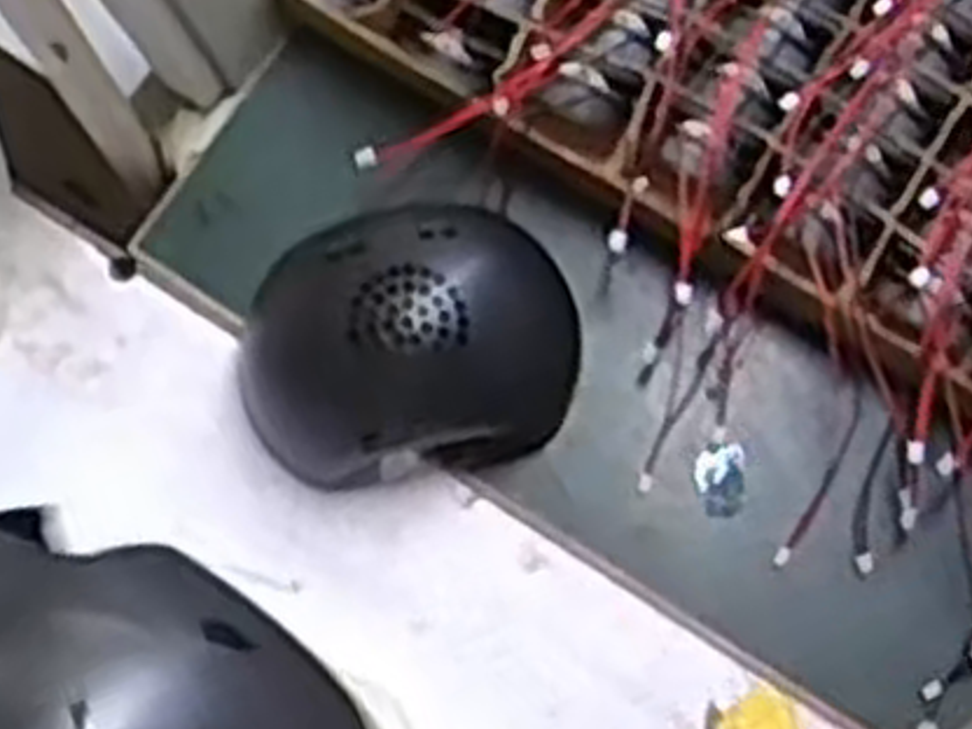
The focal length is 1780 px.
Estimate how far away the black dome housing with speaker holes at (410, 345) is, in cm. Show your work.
Edge pixels: (238, 349), (581, 349)
True span ≈ 13.2 cm
Apparent span = 581 − 238 = 343 px
Depth = focal length × true span / apparent span = 1780 × 13.2 / 343 = 68.5 cm
